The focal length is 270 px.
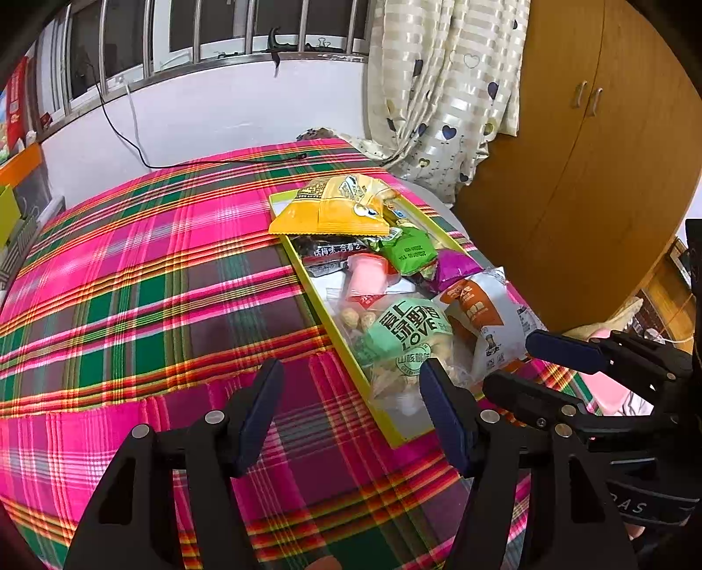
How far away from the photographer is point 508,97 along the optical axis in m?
0.600

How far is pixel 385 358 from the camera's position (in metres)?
0.160

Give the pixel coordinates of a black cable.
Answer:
[219,163]

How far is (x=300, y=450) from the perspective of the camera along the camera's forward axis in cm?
15.4

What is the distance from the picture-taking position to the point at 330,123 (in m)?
0.691

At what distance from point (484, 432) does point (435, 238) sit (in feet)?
0.792

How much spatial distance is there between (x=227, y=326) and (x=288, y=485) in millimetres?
134

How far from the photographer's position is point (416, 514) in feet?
0.422

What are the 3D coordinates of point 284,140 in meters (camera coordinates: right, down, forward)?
(-0.189, -0.450, 0.677)

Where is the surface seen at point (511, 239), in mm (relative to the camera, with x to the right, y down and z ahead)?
(600, -205, 854)

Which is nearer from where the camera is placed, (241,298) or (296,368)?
(296,368)

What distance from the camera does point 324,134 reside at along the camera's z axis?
0.659 meters

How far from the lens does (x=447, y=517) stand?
126 mm

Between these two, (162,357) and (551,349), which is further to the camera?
(162,357)

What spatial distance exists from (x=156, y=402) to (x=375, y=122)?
81.5 centimetres

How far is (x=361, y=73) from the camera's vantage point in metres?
0.592

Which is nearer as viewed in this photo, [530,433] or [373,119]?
[530,433]

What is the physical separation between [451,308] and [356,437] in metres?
0.119
